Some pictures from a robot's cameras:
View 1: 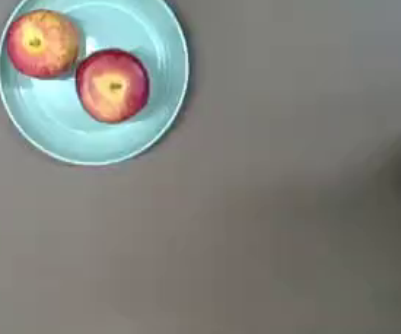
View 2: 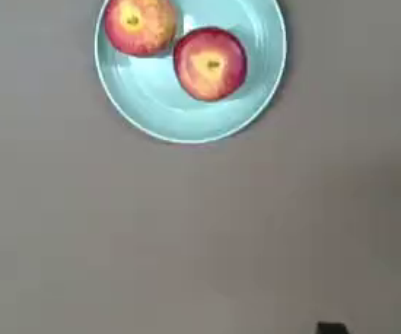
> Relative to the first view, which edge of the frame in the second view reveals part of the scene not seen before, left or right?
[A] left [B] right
[A] left
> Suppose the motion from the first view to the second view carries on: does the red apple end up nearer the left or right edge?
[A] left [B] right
[B] right
